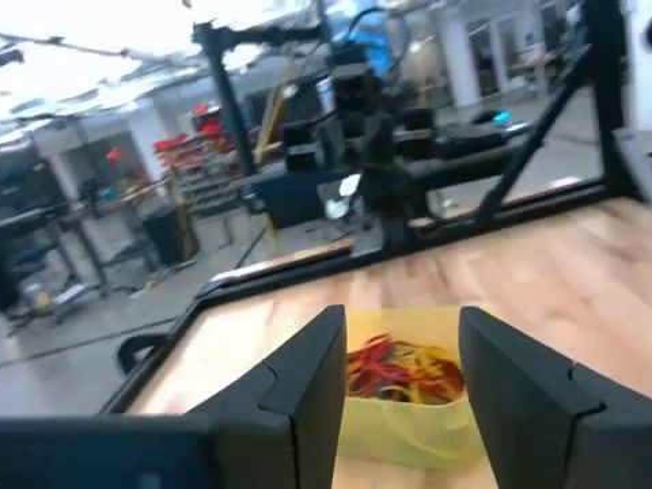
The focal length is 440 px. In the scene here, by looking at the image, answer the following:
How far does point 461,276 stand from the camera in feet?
1.903

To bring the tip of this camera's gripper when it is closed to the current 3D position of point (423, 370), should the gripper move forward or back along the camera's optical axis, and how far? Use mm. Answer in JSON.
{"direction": "forward", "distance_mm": 248}

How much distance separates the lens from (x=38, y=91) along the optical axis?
3.765m

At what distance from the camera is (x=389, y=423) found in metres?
0.300

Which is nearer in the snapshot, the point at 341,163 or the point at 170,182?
the point at 341,163

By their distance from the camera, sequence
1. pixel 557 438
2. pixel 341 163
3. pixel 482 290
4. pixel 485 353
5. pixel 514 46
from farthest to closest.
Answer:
1. pixel 514 46
2. pixel 482 290
3. pixel 341 163
4. pixel 485 353
5. pixel 557 438

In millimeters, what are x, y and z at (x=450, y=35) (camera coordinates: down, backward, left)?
(-1876, -3869, -1120)

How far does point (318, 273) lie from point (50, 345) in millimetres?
3384

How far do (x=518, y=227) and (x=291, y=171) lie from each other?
37.2 centimetres

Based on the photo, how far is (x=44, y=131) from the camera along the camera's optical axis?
3.819 m

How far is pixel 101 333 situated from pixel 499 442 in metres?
3.672

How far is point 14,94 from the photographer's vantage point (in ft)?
12.273

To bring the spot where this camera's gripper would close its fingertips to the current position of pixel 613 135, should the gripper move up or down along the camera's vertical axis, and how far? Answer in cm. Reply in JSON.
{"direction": "up", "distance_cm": 18.7}

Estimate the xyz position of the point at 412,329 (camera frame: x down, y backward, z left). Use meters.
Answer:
(0.077, -0.394, -0.079)

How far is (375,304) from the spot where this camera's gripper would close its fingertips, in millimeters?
482

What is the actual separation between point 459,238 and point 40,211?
13.438ft

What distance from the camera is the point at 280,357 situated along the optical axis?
7.7cm

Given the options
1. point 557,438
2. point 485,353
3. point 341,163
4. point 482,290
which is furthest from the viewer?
point 482,290

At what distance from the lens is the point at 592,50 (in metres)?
0.600

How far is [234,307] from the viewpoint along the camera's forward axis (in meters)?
0.740

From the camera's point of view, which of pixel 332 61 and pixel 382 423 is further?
pixel 332 61

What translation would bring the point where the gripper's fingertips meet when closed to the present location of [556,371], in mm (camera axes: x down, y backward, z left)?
(1, 40, -18)

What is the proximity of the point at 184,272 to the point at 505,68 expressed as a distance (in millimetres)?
3418

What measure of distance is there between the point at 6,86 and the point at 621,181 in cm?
444.9

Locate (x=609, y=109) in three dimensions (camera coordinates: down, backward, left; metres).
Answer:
(-0.203, -0.622, -0.424)

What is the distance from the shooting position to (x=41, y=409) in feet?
8.251

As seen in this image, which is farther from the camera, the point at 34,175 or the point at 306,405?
the point at 34,175
